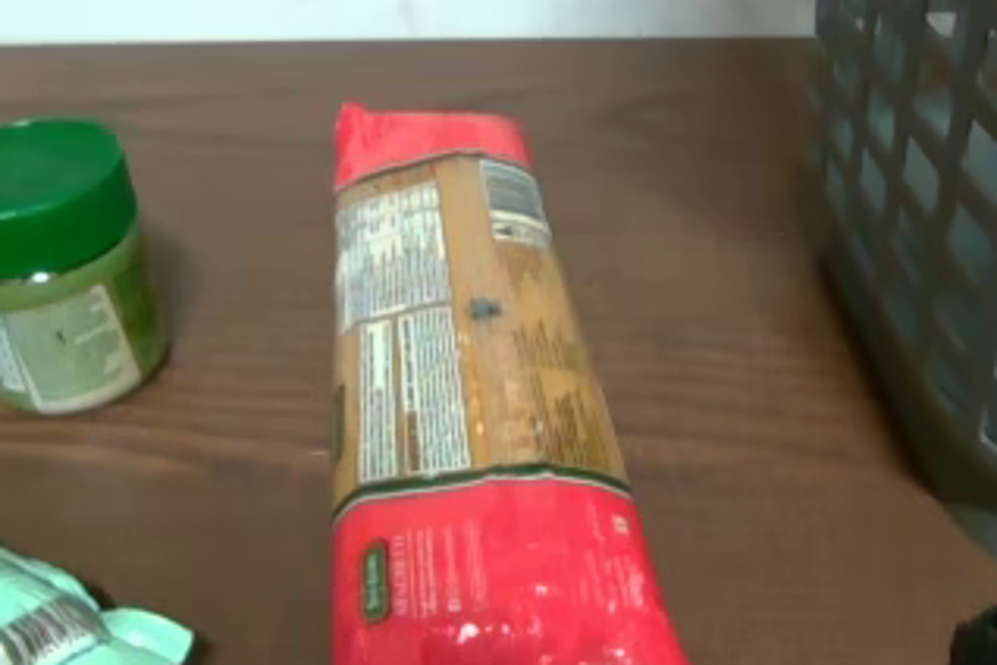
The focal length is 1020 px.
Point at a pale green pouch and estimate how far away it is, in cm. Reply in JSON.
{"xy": [61, 657], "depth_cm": 24.0}
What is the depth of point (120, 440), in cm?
34.4
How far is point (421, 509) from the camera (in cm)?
27.4
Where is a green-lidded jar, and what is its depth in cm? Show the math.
Position in the image: (20, 192)
Edge pixels: (5, 128), (84, 405)
Size in pixels = sqrt((84 - 5)^2 + (405 - 128)^2) = 288 px
Real size: about 9.8 cm
Distance from the camera = focal length * real size / size in pixels = 1020 * 9.8 / 288 = 34.7 cm
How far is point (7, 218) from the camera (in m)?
0.30
